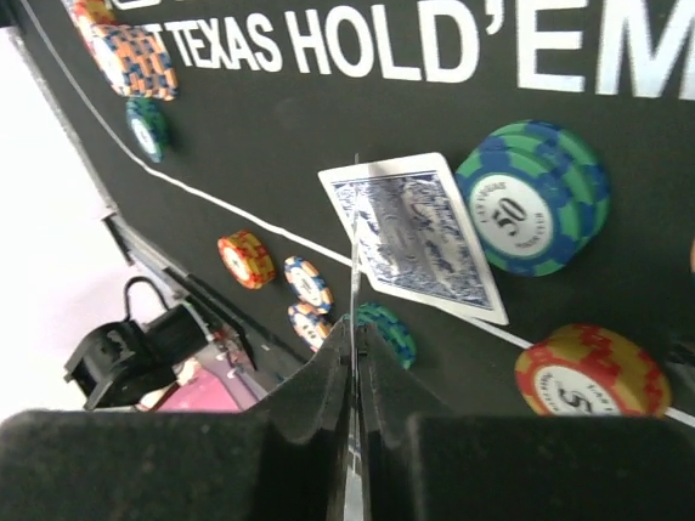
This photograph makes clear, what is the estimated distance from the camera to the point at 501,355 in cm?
18.6

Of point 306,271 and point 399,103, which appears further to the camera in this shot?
point 306,271

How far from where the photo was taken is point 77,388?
0.515 meters

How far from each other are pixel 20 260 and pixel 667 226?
2.680 ft

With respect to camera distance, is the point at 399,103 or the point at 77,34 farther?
the point at 77,34

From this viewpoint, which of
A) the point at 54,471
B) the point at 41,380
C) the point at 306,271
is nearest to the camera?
the point at 54,471

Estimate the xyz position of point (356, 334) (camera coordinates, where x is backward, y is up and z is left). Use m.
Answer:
(-0.131, -0.020, -0.003)

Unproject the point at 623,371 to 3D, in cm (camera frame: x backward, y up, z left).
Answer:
(-12.6, -3.0, -7.5)

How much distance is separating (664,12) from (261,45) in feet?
0.489

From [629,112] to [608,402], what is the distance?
0.076 metres

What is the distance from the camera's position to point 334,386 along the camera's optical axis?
92 mm

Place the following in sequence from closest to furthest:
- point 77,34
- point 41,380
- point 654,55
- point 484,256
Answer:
point 654,55
point 484,256
point 77,34
point 41,380

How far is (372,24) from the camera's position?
0.482ft

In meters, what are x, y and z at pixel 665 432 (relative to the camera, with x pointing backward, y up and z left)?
(-0.033, -0.012, -0.023)

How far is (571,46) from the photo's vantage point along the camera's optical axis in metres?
0.106

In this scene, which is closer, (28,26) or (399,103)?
(399,103)

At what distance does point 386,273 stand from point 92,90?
0.363 metres

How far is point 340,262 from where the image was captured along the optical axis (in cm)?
24.8

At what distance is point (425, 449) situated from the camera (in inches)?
1.25

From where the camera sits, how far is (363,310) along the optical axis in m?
0.245

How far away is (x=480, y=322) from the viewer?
18.5cm
